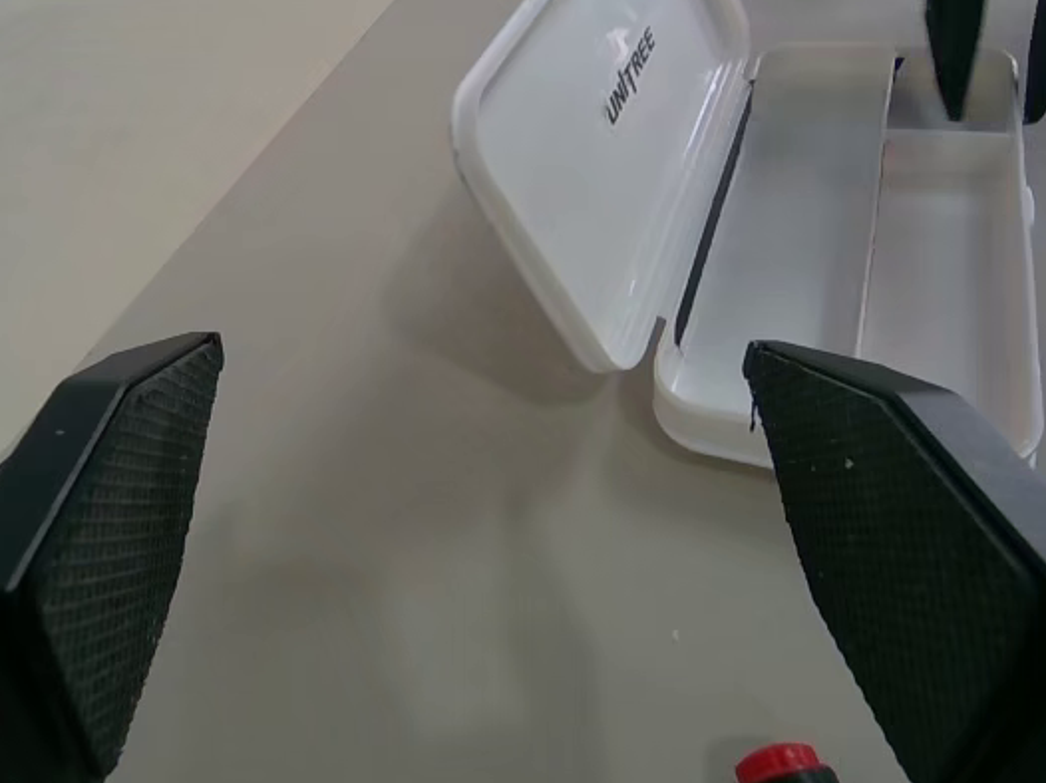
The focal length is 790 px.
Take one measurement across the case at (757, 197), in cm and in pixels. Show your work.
Physical span ≈ 16.1 cm
Edges: (495, 39), (1037, 366)
Apparent span = √((1037 − 495)² + (366 − 39)²) = 633 px
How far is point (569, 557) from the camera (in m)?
0.20
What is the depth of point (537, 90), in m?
0.21
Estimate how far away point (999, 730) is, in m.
0.06
